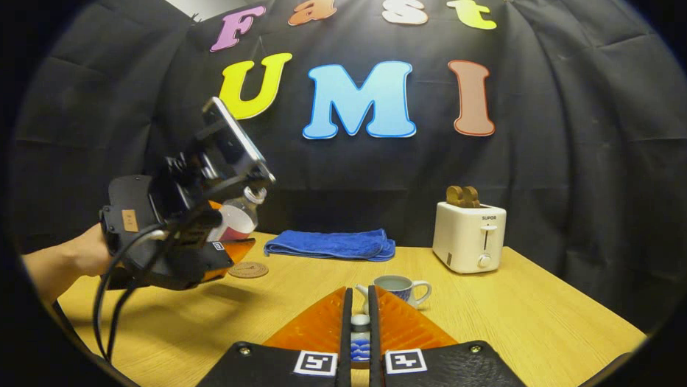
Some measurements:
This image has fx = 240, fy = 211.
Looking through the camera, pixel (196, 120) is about 77.9 cm away.
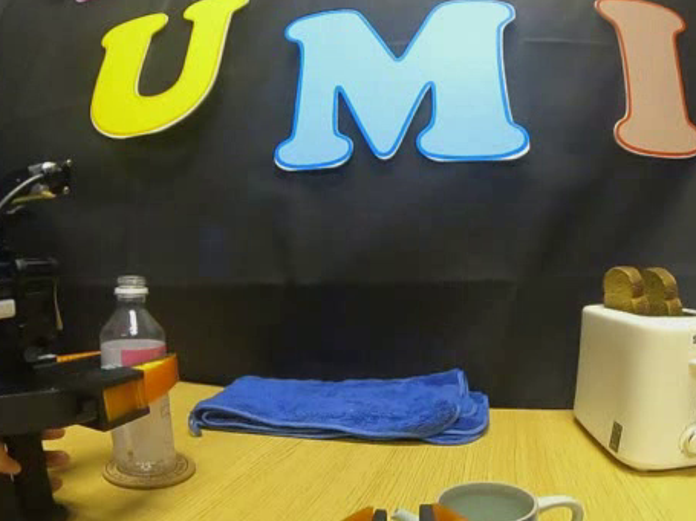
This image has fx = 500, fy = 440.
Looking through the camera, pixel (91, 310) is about 76.9 cm away.
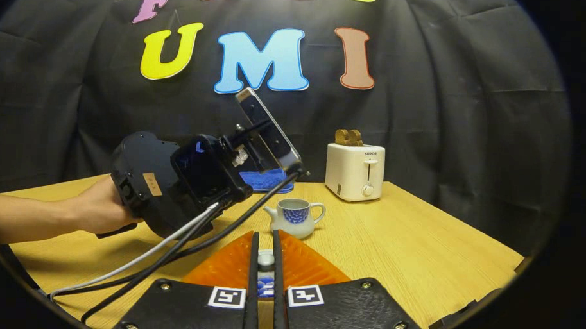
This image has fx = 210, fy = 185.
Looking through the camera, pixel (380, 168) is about 51.6 cm away.
